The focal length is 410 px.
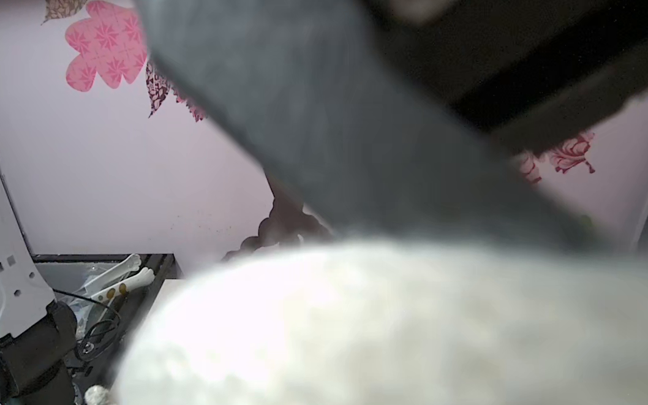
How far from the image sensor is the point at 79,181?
0.637 meters

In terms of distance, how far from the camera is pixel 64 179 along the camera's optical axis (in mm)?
636

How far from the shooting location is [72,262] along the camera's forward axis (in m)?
0.673

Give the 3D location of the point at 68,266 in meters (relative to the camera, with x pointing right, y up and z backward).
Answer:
(-0.457, -0.107, -0.662)

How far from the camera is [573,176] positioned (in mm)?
653

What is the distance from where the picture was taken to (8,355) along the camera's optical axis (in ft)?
0.962

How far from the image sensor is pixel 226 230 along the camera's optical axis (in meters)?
0.681

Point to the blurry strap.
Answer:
(440, 378)

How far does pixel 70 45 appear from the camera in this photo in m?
0.551

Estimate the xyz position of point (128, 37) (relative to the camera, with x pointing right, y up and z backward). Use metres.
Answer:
(-0.280, 0.220, -0.552)

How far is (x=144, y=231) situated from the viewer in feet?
2.233
